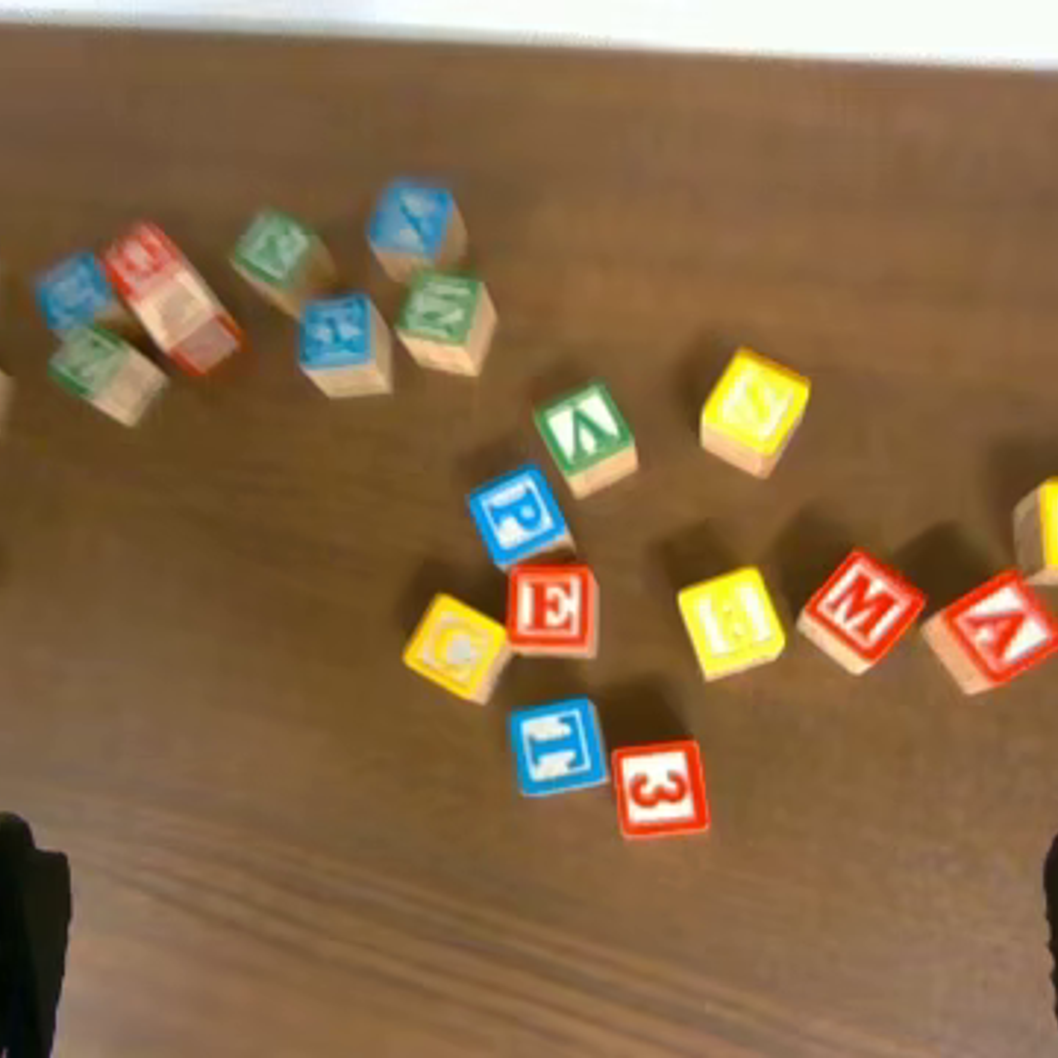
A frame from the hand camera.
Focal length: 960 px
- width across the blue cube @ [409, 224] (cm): 4.0
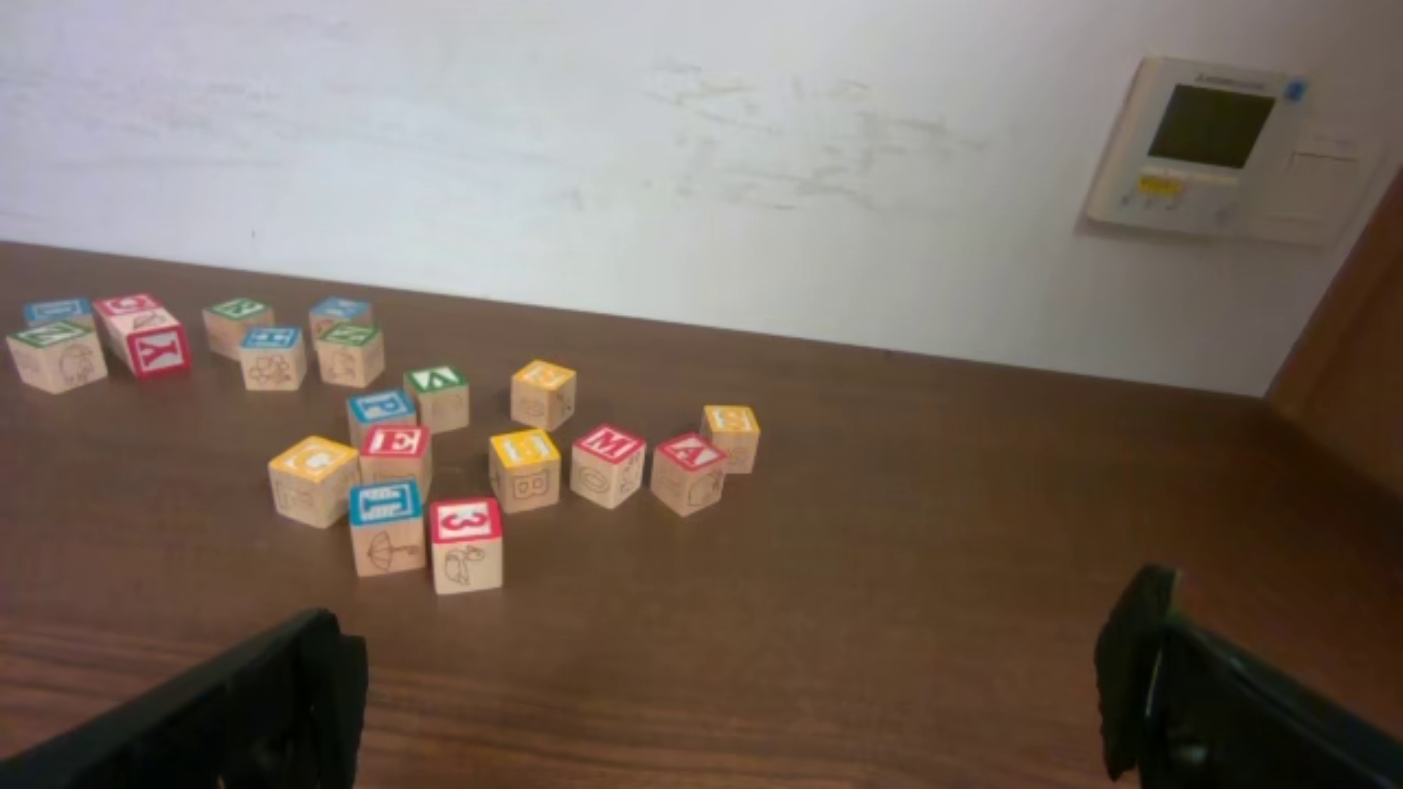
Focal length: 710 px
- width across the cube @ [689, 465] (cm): 4.1
